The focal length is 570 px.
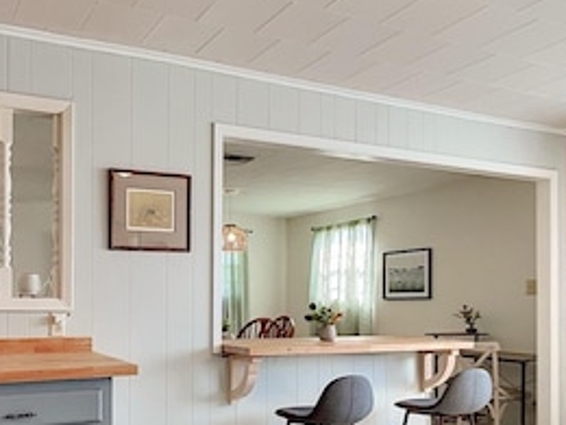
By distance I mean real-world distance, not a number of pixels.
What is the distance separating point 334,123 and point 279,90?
411mm

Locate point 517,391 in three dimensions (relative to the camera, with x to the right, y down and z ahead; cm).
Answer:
(199, 165, 556)

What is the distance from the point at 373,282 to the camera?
735 cm

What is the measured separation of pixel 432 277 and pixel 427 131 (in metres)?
2.83

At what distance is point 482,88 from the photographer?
154 inches

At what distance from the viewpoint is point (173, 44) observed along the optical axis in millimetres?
2941

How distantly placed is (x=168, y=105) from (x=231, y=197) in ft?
13.1

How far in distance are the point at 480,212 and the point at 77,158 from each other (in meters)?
4.52

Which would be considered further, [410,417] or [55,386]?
[410,417]

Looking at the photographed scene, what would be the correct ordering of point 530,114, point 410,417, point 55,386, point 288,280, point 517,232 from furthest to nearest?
point 288,280, point 517,232, point 530,114, point 410,417, point 55,386

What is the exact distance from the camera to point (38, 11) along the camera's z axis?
2473mm

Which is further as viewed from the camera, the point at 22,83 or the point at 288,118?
the point at 288,118

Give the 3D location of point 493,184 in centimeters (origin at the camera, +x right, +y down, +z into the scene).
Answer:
(185, -19, 613)

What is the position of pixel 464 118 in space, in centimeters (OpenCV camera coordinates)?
(112, -57, 437)

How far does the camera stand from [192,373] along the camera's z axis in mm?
2937

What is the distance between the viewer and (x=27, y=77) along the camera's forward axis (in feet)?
8.58

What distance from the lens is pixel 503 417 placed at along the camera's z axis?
19.0 ft

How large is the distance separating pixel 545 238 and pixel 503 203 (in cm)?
123

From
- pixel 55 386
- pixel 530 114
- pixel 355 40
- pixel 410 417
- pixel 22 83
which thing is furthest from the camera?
pixel 530 114

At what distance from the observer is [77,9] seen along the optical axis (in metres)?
2.50

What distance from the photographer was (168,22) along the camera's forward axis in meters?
2.71

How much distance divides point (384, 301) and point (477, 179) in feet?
5.85

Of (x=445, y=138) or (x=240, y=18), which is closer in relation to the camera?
(x=240, y=18)
